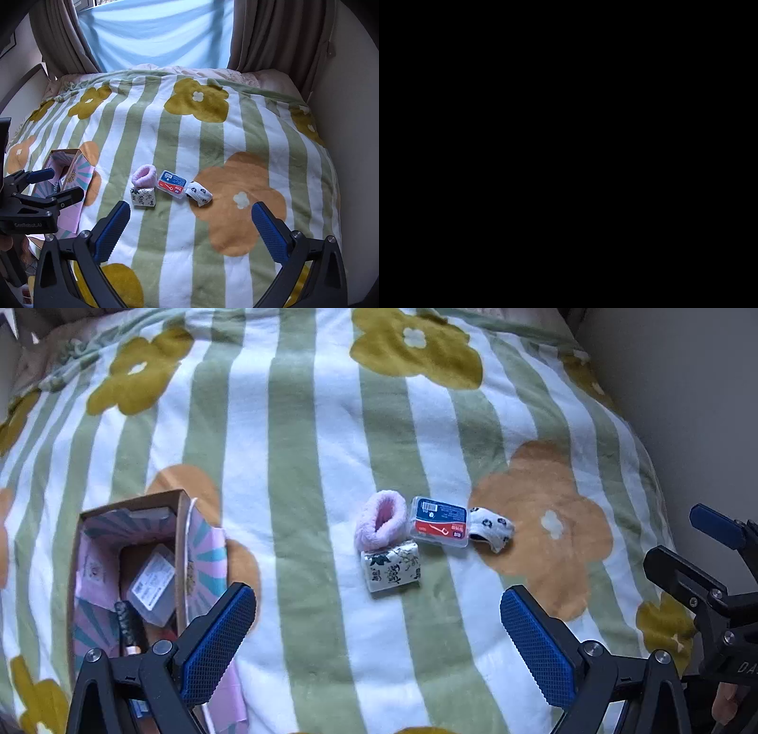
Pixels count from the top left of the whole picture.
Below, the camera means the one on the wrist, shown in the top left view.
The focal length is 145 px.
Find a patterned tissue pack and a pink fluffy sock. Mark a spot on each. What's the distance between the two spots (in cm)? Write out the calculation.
Patterned tissue pack: at (143, 197), depth ≈ 34.6 cm
Pink fluffy sock: at (144, 177), depth ≈ 35.4 cm
Offset across the image ≈ 5.0 cm
Depth offset = 35.4 − 34.6 = 0.8 cm
Distance = √(offset across the image² + depth offset²) = √(5.0² + 0.8²) = 5.1 cm
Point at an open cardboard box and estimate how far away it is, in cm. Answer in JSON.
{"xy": [69, 175], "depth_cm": 29.0}
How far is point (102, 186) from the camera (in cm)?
38.2
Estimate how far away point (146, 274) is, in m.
0.238
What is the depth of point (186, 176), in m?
0.404
